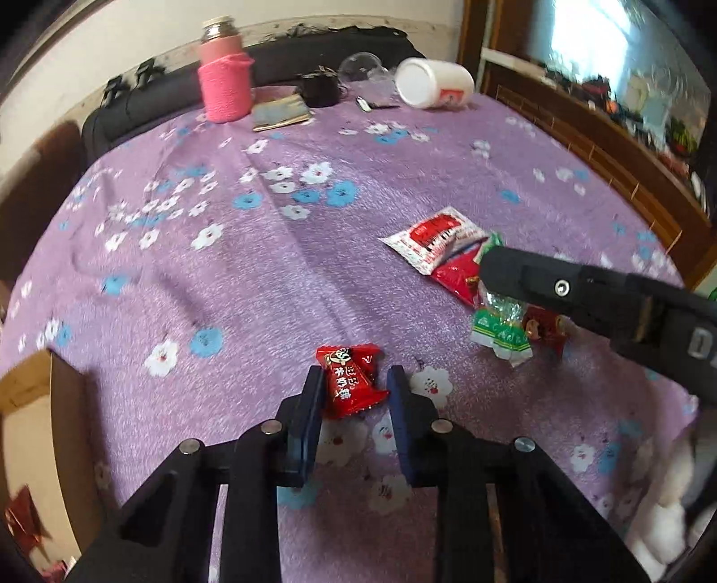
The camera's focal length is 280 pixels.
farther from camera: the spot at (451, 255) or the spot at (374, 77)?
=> I'd go with the spot at (374, 77).
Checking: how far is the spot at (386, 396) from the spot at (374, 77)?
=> Roughly 45.6 cm in a straight line.
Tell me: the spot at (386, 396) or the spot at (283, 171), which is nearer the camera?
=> Should be the spot at (386, 396).
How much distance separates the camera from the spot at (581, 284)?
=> Its depth is about 6.3 cm.
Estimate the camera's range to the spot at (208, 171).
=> Close to 23.9 cm.
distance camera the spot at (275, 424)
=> Depth: 7.9 cm.
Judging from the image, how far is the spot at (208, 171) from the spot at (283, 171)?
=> Straight line: 9.8 cm.
